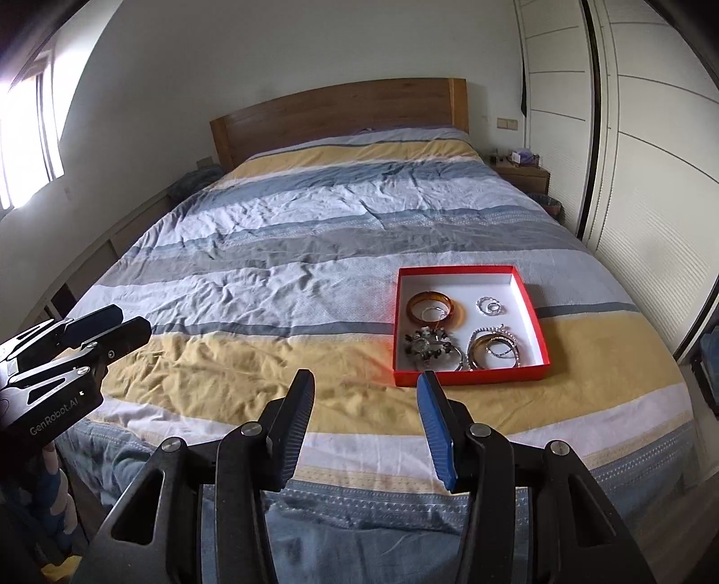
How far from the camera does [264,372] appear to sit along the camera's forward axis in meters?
0.378

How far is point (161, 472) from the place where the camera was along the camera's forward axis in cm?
5.1

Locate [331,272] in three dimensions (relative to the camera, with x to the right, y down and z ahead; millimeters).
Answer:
(-69, -66, 543)

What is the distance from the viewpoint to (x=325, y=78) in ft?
4.577

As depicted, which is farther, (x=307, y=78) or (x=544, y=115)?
(x=307, y=78)

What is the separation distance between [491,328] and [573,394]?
0.160m

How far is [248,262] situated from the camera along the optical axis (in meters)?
0.614

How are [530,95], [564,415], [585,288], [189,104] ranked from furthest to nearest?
[189,104]
[530,95]
[585,288]
[564,415]

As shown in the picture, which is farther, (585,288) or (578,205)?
(578,205)

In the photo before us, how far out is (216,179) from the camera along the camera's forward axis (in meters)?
1.745

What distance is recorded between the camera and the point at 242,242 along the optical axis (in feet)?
2.370

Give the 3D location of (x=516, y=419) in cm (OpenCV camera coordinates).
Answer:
(17.6, 13.3, 27.1)

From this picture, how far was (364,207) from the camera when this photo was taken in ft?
2.576

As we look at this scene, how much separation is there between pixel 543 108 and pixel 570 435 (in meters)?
1.975

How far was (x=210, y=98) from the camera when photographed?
1.411m

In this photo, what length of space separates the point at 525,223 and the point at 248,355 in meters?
0.707

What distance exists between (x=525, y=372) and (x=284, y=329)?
14.39 inches

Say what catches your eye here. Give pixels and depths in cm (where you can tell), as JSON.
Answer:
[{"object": "amber bangle", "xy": [434, 308]}, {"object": "wooden headboard", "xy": [342, 112], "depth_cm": 152.7}, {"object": "striped bed cover", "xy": [315, 252], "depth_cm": 62.3}, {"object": "nightstand", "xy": [521, 173], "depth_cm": 141.9}]
